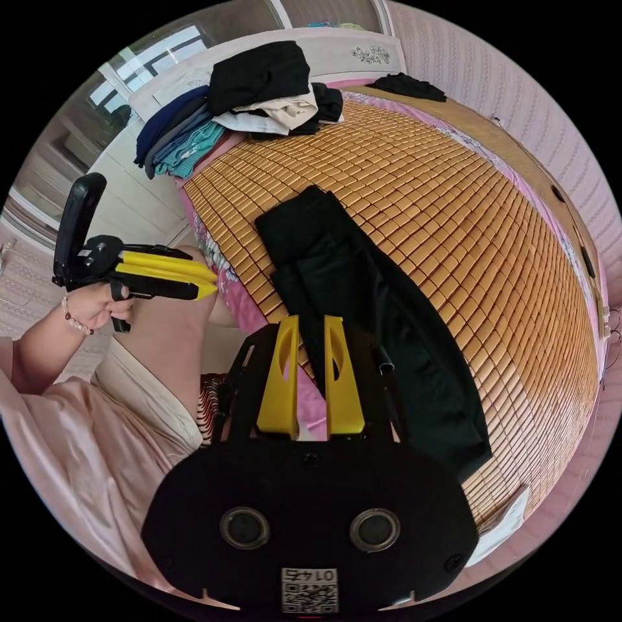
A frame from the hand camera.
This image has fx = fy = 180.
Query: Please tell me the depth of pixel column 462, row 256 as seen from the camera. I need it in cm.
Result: ~27.3 centimeters.
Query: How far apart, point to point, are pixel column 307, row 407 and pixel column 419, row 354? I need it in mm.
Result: ~202 millimeters.
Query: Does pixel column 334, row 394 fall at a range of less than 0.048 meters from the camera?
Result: No.
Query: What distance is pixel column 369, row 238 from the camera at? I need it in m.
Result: ~0.302 meters.
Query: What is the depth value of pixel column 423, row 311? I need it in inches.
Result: ~10.3 inches.
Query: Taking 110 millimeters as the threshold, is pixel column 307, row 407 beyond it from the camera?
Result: Yes.
